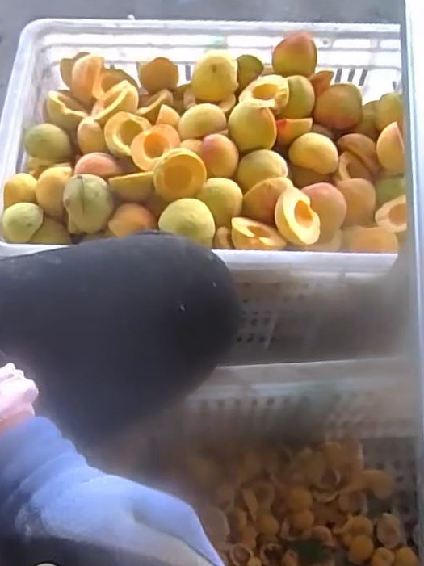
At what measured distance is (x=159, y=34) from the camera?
0.76 meters

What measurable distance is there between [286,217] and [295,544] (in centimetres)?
41.1

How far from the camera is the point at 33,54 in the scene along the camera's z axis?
0.74 meters

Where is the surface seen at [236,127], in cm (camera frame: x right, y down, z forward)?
(2.8, -17.5, 66.7)

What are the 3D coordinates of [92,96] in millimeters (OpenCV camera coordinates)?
(-158, -233, 730)

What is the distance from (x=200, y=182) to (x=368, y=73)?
336 millimetres

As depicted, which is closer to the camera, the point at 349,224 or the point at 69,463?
the point at 69,463

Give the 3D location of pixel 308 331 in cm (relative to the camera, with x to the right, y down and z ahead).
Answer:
(13.7, 7.9, 75.8)

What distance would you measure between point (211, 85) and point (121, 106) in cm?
12.4

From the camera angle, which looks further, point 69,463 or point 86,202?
point 86,202

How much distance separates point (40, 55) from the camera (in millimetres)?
767

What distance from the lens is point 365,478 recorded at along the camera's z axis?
2.274ft

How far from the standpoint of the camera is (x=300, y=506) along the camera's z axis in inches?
26.18

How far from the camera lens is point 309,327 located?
0.75 m

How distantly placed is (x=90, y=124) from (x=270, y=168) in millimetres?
232

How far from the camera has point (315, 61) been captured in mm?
748

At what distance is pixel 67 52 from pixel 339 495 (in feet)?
2.35

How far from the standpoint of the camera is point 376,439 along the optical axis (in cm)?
73.5

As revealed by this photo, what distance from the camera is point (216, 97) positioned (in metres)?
0.73

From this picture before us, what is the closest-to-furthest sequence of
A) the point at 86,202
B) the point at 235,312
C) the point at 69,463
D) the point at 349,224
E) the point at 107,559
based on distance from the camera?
the point at 107,559
the point at 69,463
the point at 235,312
the point at 86,202
the point at 349,224

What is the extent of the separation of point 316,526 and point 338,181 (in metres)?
0.45

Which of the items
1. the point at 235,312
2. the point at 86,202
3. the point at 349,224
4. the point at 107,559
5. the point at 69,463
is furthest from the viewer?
the point at 349,224
